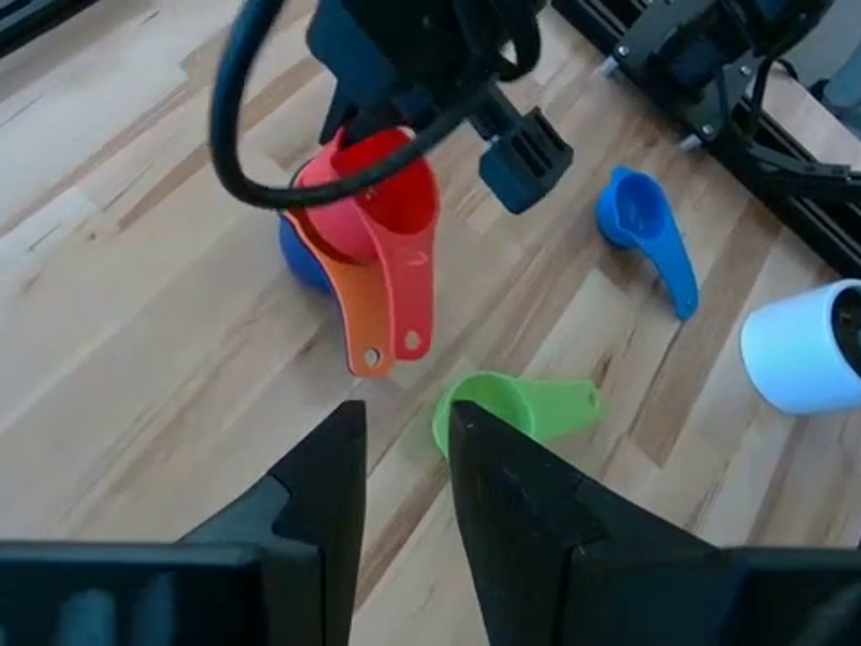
Question: What is the forward (approach-axis) distance from the jaw tips to the orange cup at pixel (377, 305) (centimetres)? Number only.
Answer: 23.4

